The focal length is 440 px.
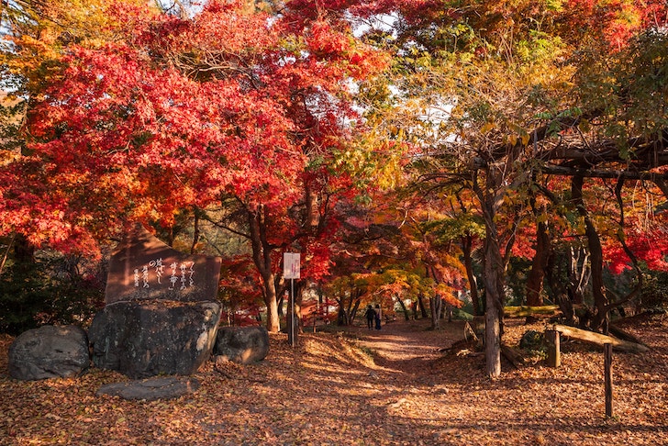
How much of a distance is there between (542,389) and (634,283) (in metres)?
10.8

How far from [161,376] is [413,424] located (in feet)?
15.2

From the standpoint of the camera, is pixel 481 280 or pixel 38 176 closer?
pixel 38 176

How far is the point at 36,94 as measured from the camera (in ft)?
35.5

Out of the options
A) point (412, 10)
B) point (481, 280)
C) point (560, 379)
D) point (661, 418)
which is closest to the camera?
point (661, 418)

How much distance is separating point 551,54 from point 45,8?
11716 mm

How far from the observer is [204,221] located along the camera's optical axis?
26.0 metres

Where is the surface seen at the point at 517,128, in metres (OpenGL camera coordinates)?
(1.97, 1.01, -4.75)

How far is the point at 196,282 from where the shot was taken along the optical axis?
386 inches

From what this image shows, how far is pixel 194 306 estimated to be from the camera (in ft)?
29.7

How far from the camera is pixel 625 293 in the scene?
21.9 metres

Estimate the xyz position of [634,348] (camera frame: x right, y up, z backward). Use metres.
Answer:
(6.03, -2.51, -8.88)

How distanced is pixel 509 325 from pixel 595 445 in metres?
10.1

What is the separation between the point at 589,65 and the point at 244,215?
41.8ft

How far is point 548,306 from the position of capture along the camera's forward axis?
44.1ft

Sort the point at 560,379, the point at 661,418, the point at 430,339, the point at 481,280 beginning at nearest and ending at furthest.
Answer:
1. the point at 661,418
2. the point at 560,379
3. the point at 430,339
4. the point at 481,280

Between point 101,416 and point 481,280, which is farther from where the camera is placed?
point 481,280

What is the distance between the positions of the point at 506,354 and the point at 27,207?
9783 millimetres

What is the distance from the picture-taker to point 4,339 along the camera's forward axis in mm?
10898

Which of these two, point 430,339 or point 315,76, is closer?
point 315,76

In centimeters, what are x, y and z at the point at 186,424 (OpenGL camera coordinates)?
(-209, -286, -629)

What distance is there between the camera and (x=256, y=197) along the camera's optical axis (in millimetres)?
10797

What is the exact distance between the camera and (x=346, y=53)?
9797 mm
